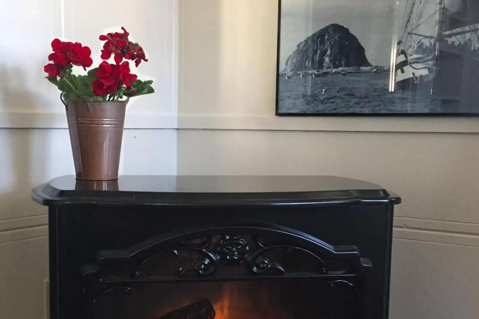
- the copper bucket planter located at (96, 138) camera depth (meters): 1.413
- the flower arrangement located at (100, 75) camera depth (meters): 1.387
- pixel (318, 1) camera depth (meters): 1.694
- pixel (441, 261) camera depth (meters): 1.621
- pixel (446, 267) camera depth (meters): 1.617
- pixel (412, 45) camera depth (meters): 1.604
